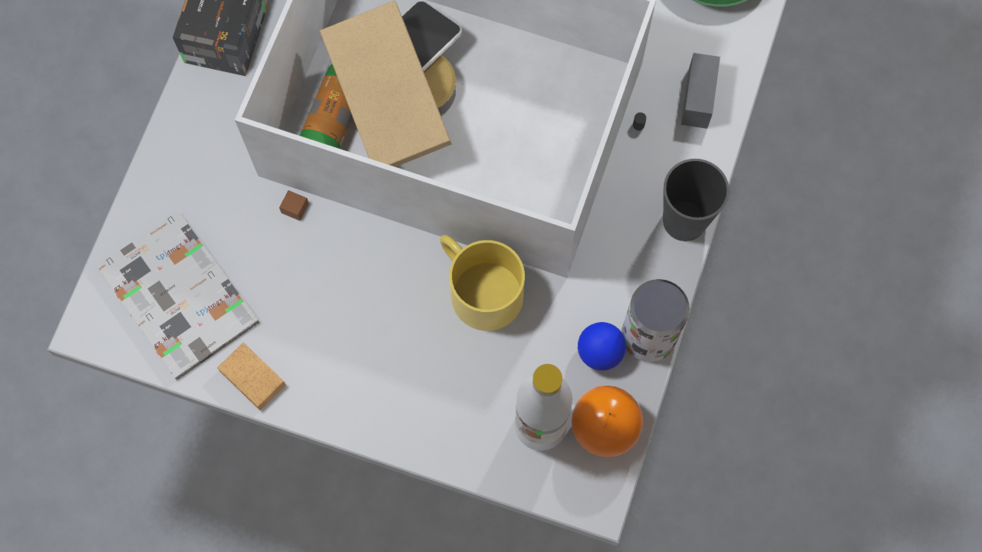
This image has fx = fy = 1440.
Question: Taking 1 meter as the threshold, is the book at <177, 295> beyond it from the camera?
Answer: yep

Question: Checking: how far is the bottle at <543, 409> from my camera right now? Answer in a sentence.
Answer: The bottle at <543, 409> sits 1.51 meters from the camera.

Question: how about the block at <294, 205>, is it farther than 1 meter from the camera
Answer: yep

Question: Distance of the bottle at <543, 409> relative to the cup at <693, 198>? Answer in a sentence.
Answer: The actual distance between the cup at <693, 198> and the bottle at <543, 409> is close to 0.38 meters.

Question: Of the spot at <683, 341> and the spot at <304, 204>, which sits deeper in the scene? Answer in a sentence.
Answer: For the spot at <683, 341> versus the spot at <304, 204>, the deeper object is the spot at <683, 341>.

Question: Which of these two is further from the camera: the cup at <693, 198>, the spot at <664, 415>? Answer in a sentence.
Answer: Comparing how far the cup at <693, 198> and the spot at <664, 415> are from the camera, the farther is the spot at <664, 415>.

